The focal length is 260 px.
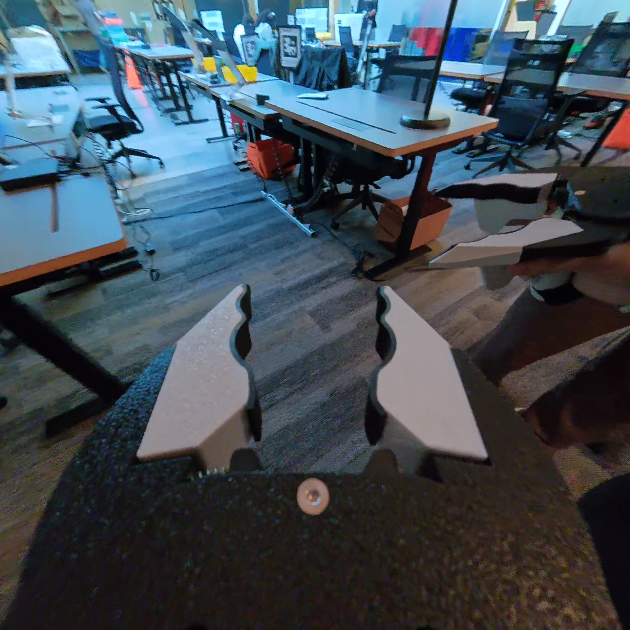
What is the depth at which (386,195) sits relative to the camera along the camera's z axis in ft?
8.587

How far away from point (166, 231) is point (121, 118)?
1587mm

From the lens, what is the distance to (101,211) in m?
0.885

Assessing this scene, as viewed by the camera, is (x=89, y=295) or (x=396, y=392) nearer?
(x=396, y=392)

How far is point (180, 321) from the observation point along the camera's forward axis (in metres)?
1.558

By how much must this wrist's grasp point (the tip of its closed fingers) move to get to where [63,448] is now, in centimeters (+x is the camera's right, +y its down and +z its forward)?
(-104.8, 57.0, 94.8)

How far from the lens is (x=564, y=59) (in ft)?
6.158

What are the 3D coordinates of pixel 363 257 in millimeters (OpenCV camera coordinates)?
(353, -420, 1928)

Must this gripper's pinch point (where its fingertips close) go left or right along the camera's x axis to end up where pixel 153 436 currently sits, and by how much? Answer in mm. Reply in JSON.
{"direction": "left", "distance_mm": 39}

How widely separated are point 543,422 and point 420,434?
121.7 cm

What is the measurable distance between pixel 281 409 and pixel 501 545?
1230mm

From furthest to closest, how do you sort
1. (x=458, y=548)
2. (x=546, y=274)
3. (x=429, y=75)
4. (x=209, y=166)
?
(x=209, y=166) → (x=429, y=75) → (x=546, y=274) → (x=458, y=548)

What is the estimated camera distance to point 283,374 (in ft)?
4.322

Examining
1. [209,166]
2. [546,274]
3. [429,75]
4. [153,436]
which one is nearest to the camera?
[153,436]

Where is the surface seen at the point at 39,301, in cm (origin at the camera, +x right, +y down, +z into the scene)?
(-175.4, -8.7, 168.5)

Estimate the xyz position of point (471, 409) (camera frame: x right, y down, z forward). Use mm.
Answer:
(42, 25, 71)

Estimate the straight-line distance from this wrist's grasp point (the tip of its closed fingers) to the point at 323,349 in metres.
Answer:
1.271

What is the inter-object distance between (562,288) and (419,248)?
1851 millimetres

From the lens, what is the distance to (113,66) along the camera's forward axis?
252.0 cm

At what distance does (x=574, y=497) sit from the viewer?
3.131 feet

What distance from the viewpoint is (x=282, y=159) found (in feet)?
9.363

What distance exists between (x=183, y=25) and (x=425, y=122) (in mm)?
2932

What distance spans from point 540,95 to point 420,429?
3238 millimetres

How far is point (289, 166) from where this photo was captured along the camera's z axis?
2791 millimetres

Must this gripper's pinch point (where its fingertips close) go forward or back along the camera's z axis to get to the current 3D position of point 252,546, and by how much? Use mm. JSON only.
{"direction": "back", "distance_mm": 109}

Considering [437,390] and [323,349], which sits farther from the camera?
[323,349]

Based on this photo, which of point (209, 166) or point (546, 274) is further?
point (209, 166)
